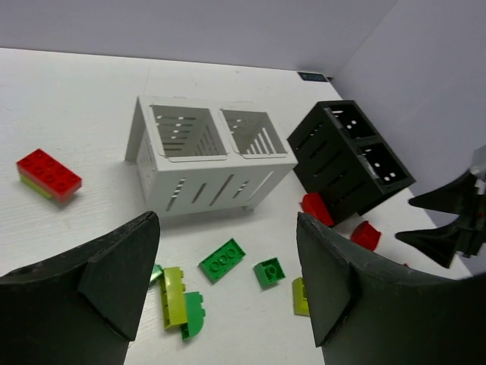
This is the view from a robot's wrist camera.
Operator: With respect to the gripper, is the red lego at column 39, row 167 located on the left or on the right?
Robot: From what I can see, left.
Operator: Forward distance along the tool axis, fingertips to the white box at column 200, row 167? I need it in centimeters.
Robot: Close to 13.7 centimeters.
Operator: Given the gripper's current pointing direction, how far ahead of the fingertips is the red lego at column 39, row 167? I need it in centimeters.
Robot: 15.0 centimeters more.
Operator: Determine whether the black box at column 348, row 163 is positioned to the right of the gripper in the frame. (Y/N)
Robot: Y
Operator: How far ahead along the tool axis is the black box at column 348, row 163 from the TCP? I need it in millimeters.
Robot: 251 millimeters along the approach axis.
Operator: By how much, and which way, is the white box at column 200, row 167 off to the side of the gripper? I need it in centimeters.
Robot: 3.6 centimeters left.
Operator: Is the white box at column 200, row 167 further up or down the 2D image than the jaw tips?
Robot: In the 2D image, the white box at column 200, row 167 appears further up.
